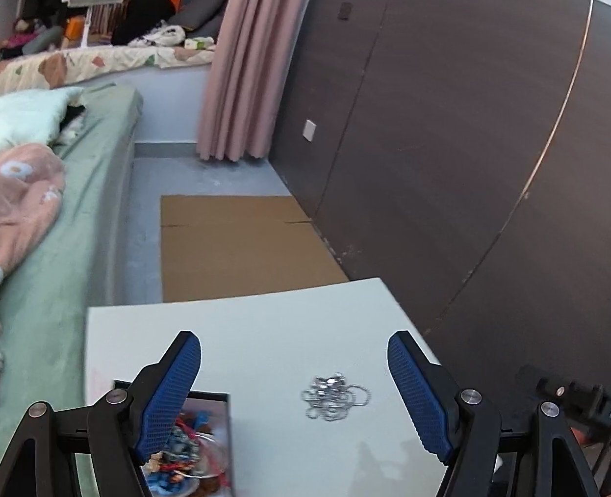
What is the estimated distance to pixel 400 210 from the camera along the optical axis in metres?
0.91

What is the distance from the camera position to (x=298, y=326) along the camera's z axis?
0.38 m

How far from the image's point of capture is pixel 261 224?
1.30 metres

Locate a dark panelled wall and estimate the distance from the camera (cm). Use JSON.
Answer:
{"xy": [486, 158], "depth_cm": 62.5}

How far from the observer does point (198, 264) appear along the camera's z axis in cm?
102.4

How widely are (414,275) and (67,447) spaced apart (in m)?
0.91

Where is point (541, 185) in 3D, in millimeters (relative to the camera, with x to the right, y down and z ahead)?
(518, -139, 502)

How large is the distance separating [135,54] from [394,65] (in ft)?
4.11

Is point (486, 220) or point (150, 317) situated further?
point (486, 220)

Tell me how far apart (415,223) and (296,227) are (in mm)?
620

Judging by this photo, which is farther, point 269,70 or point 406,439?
point 269,70

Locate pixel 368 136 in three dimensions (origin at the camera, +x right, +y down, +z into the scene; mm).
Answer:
(228, -402, 1018)

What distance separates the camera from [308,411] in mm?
293

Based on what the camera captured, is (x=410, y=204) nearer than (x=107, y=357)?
No

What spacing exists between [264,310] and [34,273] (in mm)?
348

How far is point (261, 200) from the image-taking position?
4.790 ft

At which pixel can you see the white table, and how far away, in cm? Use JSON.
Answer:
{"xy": [270, 330], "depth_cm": 36.6}

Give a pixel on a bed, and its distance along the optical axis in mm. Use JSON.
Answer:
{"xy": [60, 266], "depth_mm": 334}

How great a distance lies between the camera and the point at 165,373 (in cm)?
8.0

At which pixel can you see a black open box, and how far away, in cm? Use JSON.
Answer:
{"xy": [221, 467], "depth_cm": 19.4}

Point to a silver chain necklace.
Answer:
(335, 396)

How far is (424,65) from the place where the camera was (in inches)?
29.35
